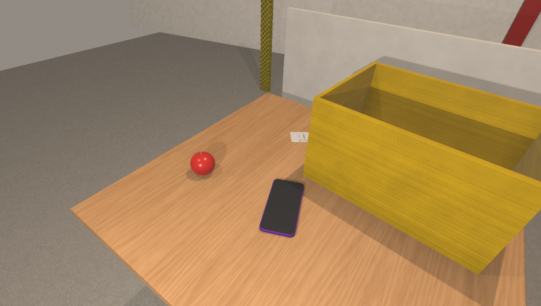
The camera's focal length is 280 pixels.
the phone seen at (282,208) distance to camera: 61.3 cm
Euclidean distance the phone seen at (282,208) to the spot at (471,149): 49.9 cm
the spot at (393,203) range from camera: 56.6 cm
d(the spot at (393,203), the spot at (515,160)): 33.5 cm
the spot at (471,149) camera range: 69.3 cm
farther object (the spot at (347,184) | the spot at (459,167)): the spot at (347,184)
